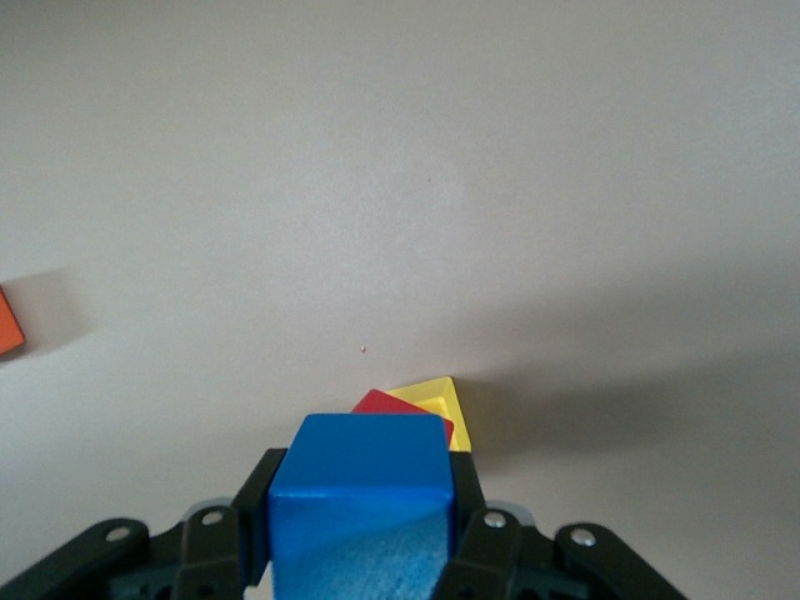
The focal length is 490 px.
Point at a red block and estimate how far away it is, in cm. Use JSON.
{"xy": [376, 400], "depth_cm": 25.8}
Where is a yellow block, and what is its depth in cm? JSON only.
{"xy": [434, 394], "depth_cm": 28.4}
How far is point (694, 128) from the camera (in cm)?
27.0
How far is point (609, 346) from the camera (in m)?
0.29
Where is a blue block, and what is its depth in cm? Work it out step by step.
Location: (363, 494)
Endpoints: (269, 506), (451, 506)
Apparent size = 451 - 269 = 182 px
Real size ≈ 4.8 cm
Distance from the camera = focal length × real size / apparent size = 490 × 4.8 / 182 = 12.9 cm
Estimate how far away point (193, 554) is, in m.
0.10
